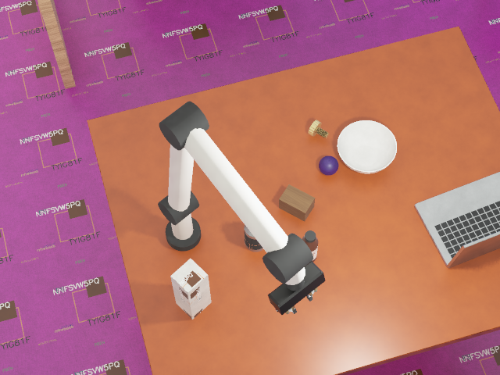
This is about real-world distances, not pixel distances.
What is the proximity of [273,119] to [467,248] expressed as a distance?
721mm

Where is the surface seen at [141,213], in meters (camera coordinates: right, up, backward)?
(-0.305, -0.074, -2.876)

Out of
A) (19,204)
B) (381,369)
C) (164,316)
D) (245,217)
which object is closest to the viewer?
(245,217)

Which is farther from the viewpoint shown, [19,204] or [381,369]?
[19,204]

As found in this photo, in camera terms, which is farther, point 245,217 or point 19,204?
point 19,204

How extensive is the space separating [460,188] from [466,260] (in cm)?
22.2

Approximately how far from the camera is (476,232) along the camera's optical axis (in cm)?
282.4

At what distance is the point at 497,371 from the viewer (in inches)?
132.88

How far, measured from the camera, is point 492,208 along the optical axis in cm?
285.6

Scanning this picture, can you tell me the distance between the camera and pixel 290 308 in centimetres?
232.6

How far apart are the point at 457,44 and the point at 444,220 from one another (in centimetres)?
61.4

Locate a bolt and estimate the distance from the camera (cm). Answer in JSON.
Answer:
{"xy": [317, 130], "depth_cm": 295.9}

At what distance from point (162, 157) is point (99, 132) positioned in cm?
20.6

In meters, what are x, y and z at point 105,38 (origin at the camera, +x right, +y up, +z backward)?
(-0.567, 0.586, -4.011)

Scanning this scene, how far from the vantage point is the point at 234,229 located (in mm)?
2850

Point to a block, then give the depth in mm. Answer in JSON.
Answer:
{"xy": [296, 202], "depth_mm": 2826}

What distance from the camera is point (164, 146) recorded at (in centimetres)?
297.5

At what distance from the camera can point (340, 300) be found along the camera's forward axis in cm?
275.0

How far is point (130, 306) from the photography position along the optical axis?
349.4 cm
